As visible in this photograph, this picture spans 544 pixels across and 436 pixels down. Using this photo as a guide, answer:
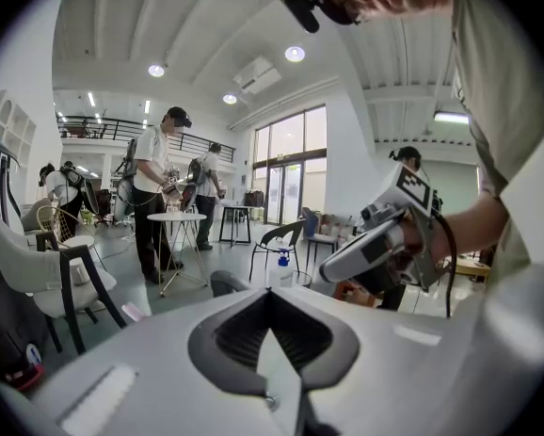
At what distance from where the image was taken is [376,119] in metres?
2.065

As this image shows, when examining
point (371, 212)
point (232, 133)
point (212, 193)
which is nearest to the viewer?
point (371, 212)

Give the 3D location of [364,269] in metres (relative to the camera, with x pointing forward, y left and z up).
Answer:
(0.136, -0.102, -0.056)

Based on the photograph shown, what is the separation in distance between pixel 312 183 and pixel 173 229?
412.8cm

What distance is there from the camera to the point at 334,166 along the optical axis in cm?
361.0

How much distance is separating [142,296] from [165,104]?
6.444m

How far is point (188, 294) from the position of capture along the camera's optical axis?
102.1 cm

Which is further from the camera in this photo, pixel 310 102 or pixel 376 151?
pixel 310 102

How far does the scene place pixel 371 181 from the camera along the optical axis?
9.969 feet

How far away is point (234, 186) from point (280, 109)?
12.126 ft

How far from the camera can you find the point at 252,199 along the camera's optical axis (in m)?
5.365

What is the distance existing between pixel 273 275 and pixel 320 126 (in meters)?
5.070

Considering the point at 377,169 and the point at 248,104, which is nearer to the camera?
the point at 377,169

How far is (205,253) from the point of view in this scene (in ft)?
6.607

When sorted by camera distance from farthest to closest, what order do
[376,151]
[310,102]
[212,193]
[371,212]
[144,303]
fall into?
[310,102], [376,151], [212,193], [144,303], [371,212]

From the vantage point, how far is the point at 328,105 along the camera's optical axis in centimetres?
355.4

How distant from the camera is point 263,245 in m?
1.338

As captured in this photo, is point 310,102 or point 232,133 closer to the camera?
point 310,102

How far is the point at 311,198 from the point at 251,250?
2885mm

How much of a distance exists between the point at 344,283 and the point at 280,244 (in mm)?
772

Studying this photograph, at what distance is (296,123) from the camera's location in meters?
4.592

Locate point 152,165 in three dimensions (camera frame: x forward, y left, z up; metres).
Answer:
(0.936, 1.008, 0.455)

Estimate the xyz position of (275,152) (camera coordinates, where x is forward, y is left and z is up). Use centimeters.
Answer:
(527.4, -14.3, 258.3)
